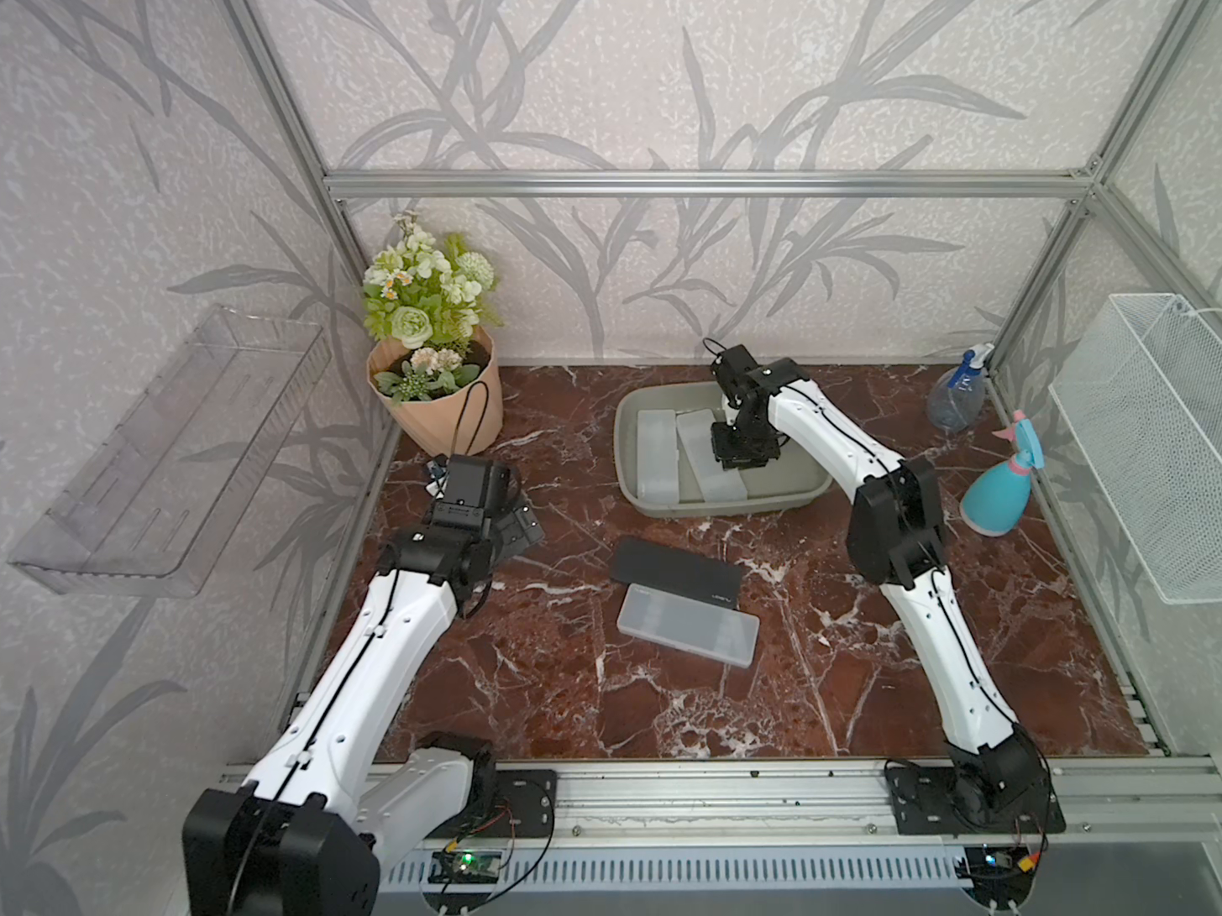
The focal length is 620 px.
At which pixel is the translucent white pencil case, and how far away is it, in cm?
(656, 455), 106.6 cm
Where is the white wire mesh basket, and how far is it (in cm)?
(1193, 488), 78.8 cm
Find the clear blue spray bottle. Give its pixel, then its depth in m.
(957, 391), 1.064 m
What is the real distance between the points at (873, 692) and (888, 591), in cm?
23.9
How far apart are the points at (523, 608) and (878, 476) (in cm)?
55.5
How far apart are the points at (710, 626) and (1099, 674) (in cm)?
54.0
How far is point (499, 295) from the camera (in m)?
1.153
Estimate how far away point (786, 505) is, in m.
1.014
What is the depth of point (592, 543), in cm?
98.5
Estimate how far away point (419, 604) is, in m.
0.505
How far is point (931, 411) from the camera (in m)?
1.147
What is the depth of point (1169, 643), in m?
0.851
